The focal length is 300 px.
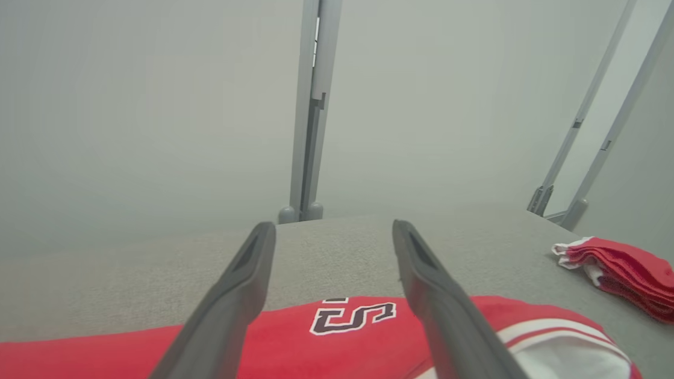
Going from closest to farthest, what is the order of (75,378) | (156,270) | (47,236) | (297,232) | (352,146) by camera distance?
1. (75,378)
2. (156,270)
3. (297,232)
4. (47,236)
5. (352,146)

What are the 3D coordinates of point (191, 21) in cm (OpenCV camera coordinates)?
(-23.3, -26.8, 48.2)

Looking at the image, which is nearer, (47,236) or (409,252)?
(409,252)

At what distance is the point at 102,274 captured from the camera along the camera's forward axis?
276 millimetres

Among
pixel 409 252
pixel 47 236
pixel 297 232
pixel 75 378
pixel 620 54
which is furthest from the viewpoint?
pixel 620 54

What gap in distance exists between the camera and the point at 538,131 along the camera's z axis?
993 millimetres

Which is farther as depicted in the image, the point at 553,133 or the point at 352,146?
the point at 553,133

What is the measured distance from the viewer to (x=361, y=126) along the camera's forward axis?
27.90 inches

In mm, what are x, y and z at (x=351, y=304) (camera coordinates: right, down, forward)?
(12, 96, 239)

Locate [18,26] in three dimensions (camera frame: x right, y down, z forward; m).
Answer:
(-0.435, -0.225, 0.390)

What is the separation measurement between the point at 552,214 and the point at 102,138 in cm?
143.2

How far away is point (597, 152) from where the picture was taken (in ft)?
3.274

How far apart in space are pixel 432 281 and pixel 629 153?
123.6 cm

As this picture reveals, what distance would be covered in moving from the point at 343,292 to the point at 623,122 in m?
1.160

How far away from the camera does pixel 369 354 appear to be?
0.598 feet

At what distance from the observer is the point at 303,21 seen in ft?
1.835

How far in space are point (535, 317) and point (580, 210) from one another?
3.736 ft

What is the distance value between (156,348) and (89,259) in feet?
0.569

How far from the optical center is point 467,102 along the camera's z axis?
0.808 meters

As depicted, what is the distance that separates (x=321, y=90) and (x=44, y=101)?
46.2 centimetres

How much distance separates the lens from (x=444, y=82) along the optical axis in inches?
29.53

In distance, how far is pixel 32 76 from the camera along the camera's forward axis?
418 millimetres

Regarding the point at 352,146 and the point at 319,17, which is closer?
the point at 319,17
